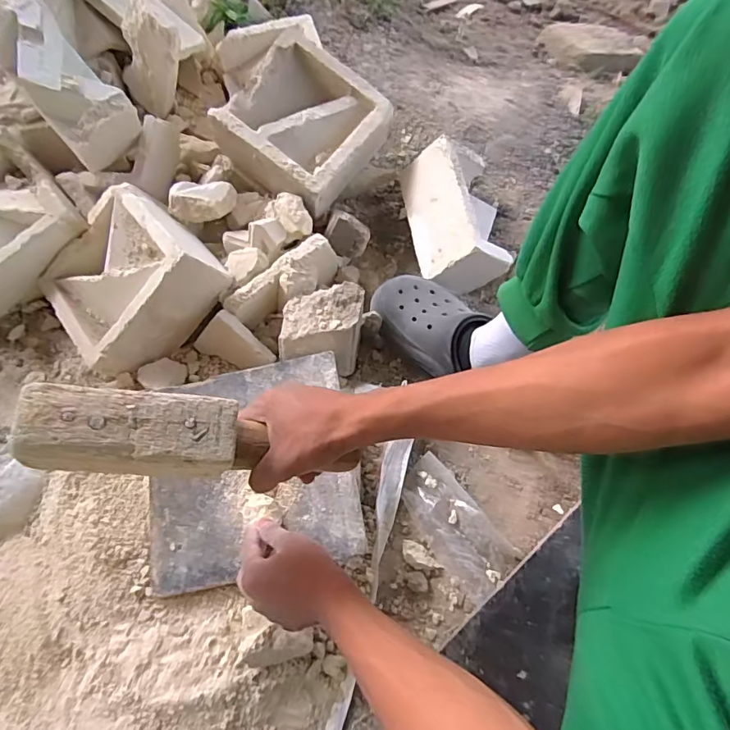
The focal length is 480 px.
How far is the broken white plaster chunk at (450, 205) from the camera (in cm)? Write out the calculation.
Endpoints: (431, 143), (477, 289)
True span ~ 23.9 cm
Apparent span = sqrt((477 - 431)**2 + (289 - 143)**2) = 153 px
Depth = focal length * true span / apparent span = 480 * 23.9 / 153 = 75.0 cm
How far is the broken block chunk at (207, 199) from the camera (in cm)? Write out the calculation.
Endpoints: (168, 203), (236, 202)
True span ~ 10.0 cm
Apparent span = sqrt((236 - 168)**2 + (203 - 202)**2) = 68 px
Depth = focal length * true span / apparent span = 480 * 10.0 / 68 = 70.6 cm
